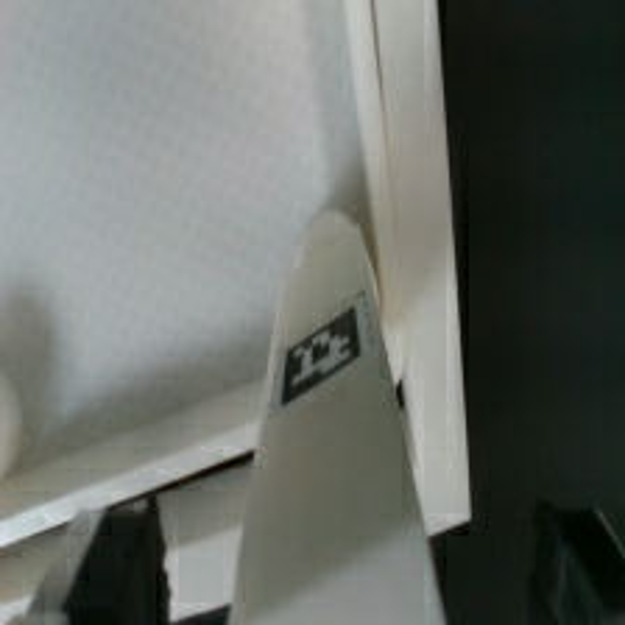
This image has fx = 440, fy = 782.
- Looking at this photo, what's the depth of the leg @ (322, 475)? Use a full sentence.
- The image puts the leg @ (322, 475) at a depth of 78 mm.
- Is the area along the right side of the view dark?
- Yes, it's nearly black.
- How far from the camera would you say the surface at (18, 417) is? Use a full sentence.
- From the viewpoint of this photo, the surface at (18, 417) is 206 mm away.
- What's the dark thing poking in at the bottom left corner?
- It looks like one of the gripper's fingers.
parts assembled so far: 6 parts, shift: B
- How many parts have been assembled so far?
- 6 parts
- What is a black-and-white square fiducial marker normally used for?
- It lets a camera identify an object and track its position and orientation.
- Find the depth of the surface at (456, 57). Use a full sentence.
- The surface at (456, 57) sits 182 mm from the camera.
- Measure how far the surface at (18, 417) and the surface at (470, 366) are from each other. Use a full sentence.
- The distance of the surface at (18, 417) from the surface at (470, 366) is about 212 mm.
